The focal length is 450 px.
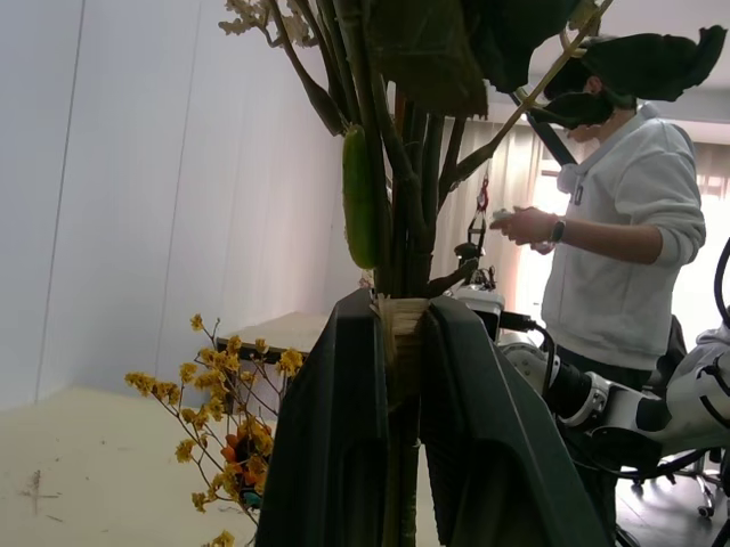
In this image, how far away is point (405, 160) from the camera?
0.087 m

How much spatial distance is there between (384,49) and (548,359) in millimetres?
400

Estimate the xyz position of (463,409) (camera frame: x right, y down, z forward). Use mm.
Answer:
(14, 19, 63)

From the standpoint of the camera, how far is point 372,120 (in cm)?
8.5

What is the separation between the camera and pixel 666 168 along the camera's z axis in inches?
42.28

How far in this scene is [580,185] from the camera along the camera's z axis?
4.094 ft

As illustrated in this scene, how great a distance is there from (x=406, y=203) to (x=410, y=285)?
0.017 metres

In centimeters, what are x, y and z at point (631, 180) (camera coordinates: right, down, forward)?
(66.2, -23.2, 110.4)

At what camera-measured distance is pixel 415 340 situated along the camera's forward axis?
8.8cm

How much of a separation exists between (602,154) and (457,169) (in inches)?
51.98

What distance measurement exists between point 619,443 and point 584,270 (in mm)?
834

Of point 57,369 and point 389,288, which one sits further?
point 57,369

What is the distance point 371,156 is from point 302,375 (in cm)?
4.3

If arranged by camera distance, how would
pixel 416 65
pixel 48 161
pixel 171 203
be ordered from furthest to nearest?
pixel 171 203 → pixel 48 161 → pixel 416 65

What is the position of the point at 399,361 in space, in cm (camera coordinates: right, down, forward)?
(0.7, 1.7, 8.8)

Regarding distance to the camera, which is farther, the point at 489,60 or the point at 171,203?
the point at 171,203

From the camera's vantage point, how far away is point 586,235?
1.053 m

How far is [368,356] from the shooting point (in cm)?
7.3

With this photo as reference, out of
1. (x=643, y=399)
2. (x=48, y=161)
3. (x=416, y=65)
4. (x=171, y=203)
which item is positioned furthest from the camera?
(x=171, y=203)

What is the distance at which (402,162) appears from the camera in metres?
0.086

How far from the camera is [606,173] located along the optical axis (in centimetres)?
116.5

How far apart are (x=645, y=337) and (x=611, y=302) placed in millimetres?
112

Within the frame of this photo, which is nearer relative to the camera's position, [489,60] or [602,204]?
[489,60]
